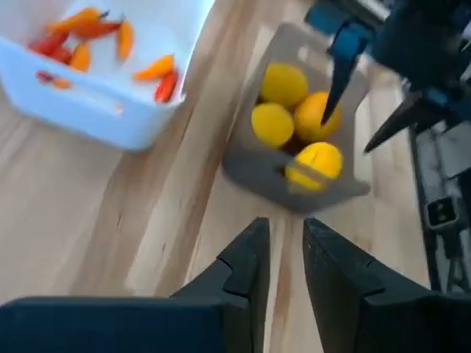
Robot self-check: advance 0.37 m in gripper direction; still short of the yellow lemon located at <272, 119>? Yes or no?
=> no
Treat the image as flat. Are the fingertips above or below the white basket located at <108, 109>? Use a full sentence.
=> The fingertips appear below the white basket located at <108, 109> in the image.
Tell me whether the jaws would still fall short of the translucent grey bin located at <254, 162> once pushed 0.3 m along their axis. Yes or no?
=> no
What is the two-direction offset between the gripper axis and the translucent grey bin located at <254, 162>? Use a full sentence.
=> The in-plane displacement from the gripper axis to the translucent grey bin located at <254, 162> amounts to 0.016 m left and 0.033 m down.
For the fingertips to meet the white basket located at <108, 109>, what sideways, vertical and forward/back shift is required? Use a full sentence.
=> Relative to the jaws and in their own frame, the white basket is 0.126 m left, 0.024 m up and 0.146 m forward.
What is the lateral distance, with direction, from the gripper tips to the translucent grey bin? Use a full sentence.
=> With respect to the gripper tips, the lateral displacement of the translucent grey bin is 0.016 m left.
